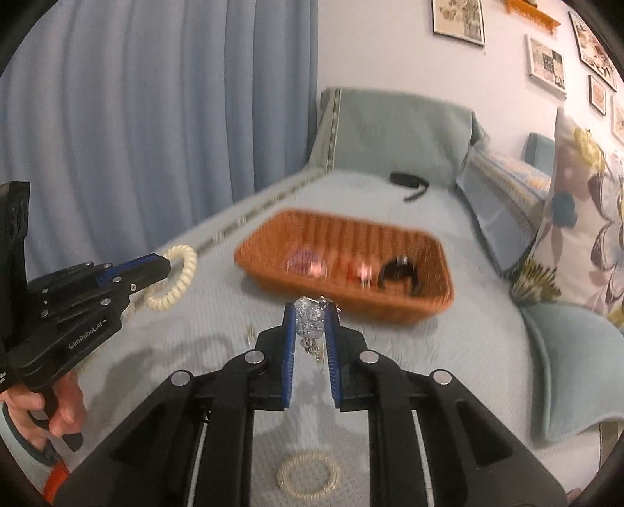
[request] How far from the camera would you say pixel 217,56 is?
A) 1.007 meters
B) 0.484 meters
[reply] B
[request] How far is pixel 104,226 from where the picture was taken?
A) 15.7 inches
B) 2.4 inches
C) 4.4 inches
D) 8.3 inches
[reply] A
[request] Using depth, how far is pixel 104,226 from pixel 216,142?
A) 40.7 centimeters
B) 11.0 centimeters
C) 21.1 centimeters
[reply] A
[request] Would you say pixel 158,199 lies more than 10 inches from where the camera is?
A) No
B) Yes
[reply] B
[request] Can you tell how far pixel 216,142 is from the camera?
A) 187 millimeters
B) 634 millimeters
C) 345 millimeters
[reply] B
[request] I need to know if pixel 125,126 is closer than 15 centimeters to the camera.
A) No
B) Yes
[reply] A
